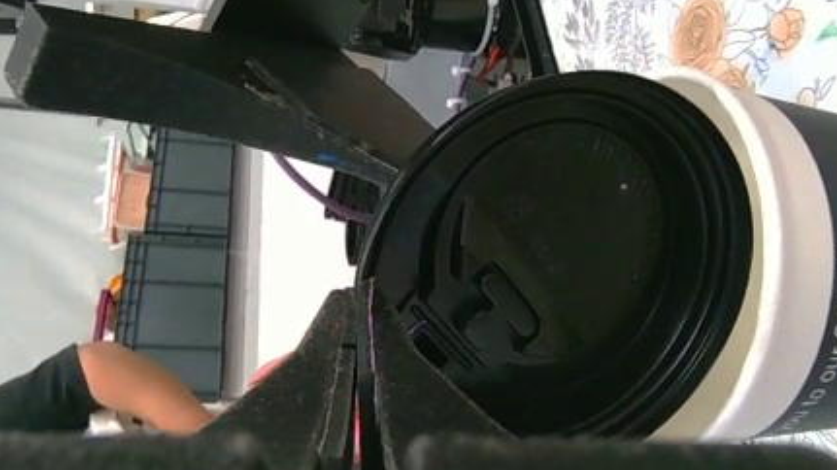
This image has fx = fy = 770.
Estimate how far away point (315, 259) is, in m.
2.57
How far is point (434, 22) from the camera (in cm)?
57.3
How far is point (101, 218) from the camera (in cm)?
270.6
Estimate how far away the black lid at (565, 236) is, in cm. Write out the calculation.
Real size ≈ 7.5 cm
Edges: (446, 128), (708, 365)
Size in pixels = √((708 − 446)² + (365 − 128)²) = 353 px
Distance = focal length × real size ÷ size in pixels = 770 × 7.5 ÷ 353 = 16.4 cm
